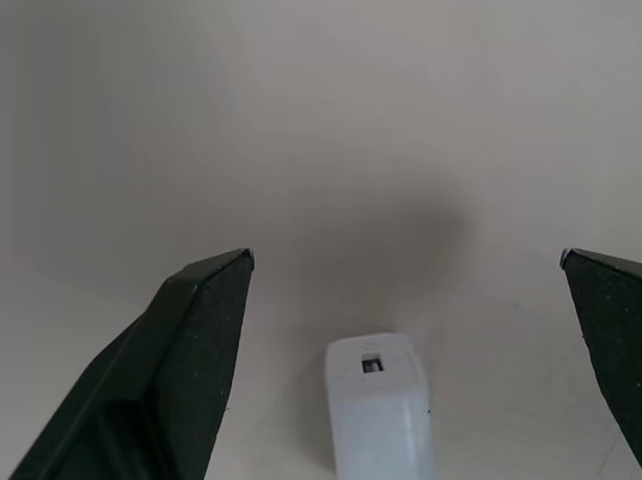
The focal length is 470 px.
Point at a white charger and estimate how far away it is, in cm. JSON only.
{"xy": [383, 420], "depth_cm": 10.6}
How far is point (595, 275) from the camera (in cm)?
8.9
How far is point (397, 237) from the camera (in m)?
0.13
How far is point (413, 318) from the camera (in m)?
0.13
